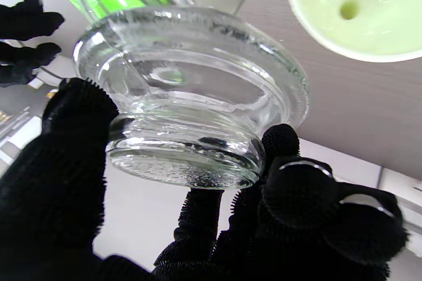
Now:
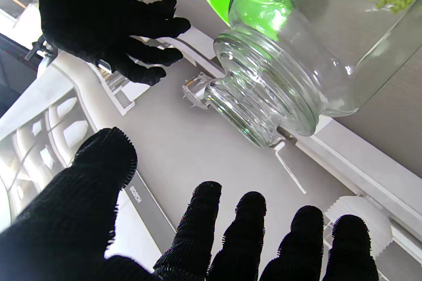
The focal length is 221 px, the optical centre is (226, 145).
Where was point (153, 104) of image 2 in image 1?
hidden
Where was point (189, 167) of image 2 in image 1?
[112, 200]
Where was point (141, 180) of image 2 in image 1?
hidden
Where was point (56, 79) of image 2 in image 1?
out of view
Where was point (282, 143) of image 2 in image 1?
hidden
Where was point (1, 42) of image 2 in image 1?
out of view
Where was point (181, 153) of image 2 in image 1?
hidden
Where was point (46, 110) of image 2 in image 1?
out of view
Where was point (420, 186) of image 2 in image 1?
[328, 148]
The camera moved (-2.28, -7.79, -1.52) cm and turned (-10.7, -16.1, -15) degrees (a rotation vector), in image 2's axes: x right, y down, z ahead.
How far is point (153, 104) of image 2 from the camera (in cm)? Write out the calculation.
In image 1: hidden, so can't triangulate
Depth by eye ≈ 63.0 cm
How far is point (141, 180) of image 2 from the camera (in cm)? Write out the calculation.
In image 1: hidden, so can't triangulate
Depth by eye ≈ 54.8 cm
